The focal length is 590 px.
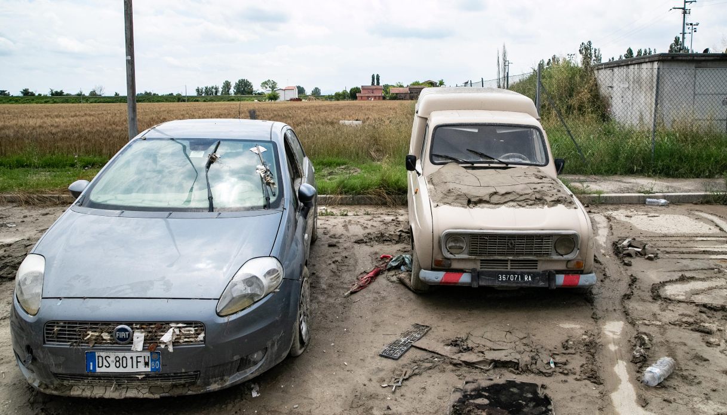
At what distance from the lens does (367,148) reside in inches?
556

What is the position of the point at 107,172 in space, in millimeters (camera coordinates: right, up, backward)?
(-2268, 309, -5215)

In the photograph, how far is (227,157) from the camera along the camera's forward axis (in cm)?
532

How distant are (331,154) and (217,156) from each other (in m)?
8.82

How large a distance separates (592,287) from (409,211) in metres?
2.21

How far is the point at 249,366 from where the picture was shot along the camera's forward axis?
12.7 feet

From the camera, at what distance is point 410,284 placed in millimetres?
6219

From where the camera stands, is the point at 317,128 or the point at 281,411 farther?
the point at 317,128

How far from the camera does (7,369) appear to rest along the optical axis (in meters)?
4.30

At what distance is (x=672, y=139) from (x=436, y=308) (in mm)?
9640

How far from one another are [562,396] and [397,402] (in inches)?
44.8

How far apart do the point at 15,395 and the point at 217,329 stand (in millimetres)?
1548

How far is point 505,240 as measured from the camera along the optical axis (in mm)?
5426

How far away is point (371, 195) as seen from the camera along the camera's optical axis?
34.0 feet

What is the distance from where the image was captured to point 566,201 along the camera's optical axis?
588 cm

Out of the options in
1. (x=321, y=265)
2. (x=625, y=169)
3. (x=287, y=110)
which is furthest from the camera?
(x=287, y=110)

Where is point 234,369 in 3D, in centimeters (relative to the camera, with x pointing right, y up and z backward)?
(-83, -104, -378)

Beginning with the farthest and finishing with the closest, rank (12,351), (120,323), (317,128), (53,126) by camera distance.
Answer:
(53,126) → (317,128) → (12,351) → (120,323)

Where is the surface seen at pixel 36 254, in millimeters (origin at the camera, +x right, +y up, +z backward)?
(-2287, -328, -4125)

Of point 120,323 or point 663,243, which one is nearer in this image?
point 120,323

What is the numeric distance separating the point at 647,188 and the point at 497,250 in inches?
268

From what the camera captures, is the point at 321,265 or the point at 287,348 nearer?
the point at 287,348

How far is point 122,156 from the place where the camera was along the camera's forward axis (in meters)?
5.41
